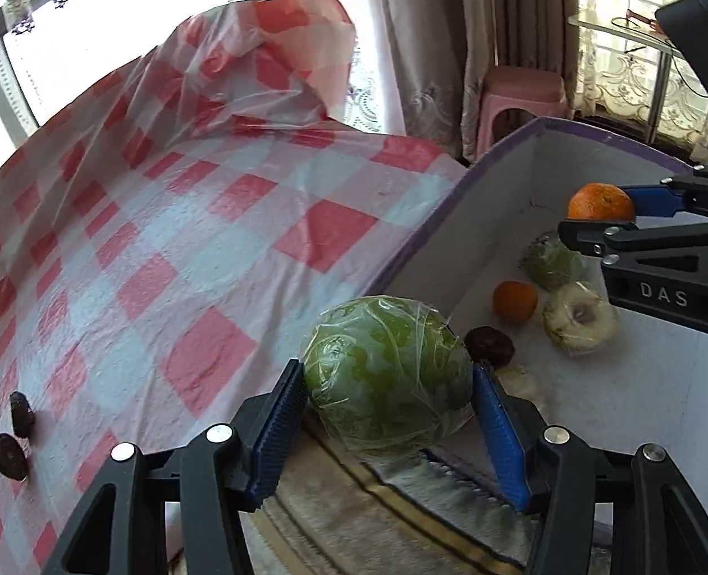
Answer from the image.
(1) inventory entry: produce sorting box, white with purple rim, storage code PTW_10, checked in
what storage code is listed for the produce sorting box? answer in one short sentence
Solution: the storage code listed is PTW_10.
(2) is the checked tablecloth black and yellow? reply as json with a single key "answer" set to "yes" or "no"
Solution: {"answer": "no"}
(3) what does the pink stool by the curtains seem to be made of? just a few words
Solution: looks like plastic
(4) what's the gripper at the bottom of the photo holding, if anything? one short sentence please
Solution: it's holding a round green item wrapped in clear plastic.
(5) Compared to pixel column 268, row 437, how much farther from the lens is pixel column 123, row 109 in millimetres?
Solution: 341 mm
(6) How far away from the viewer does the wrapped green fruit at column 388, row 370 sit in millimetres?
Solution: 96 mm
